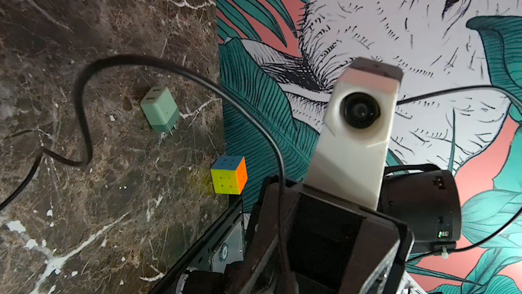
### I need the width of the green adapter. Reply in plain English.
The span of the green adapter from edge to edge is 43 millimetres.

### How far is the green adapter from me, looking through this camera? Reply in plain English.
Looking through the camera, the green adapter is about 385 millimetres away.

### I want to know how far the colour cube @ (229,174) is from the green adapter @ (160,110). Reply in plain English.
Going straight from the colour cube to the green adapter covers 223 millimetres.

